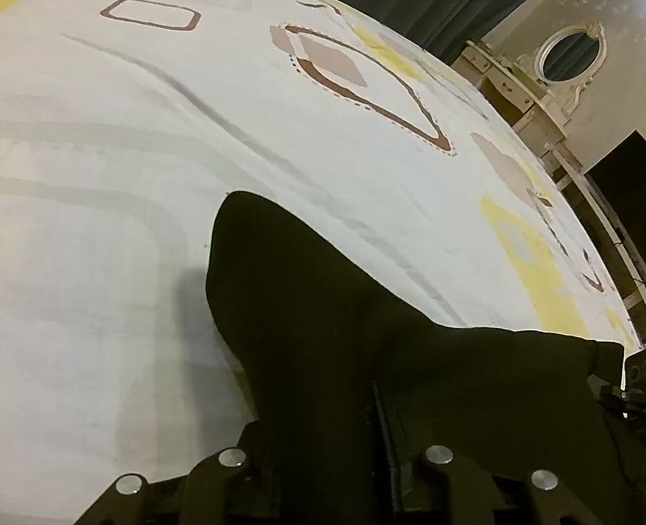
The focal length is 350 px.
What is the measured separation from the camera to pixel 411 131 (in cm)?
37.5

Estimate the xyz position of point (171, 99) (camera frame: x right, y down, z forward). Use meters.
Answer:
(-0.095, -0.105, 0.188)

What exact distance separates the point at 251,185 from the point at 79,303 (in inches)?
4.09

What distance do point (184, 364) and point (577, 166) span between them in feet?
7.839

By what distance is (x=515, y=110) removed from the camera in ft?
6.345

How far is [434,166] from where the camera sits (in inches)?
13.44

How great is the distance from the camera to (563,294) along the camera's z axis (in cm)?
36.9

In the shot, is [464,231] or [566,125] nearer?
[464,231]

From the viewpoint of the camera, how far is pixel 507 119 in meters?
2.005

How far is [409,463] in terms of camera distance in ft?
0.227

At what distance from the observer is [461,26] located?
2.300 meters

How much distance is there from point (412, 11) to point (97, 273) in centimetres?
299.5

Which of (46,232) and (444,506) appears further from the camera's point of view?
(46,232)

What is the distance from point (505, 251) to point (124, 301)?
1.078 ft

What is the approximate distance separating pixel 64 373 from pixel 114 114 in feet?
0.467

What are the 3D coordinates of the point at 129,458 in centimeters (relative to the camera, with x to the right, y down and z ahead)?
(-5.8, 5.5, 7.8)

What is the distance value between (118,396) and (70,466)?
0.028 meters

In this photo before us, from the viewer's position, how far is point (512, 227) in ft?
1.245

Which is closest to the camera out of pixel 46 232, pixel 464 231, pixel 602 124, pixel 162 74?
pixel 46 232

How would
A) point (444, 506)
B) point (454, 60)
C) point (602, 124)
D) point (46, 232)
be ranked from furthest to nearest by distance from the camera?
point (454, 60), point (602, 124), point (46, 232), point (444, 506)

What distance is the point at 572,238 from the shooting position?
0.620 meters

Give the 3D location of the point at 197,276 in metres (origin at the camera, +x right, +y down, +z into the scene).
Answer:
(-0.048, 0.004, 0.128)

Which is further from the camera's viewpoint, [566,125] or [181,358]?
[566,125]
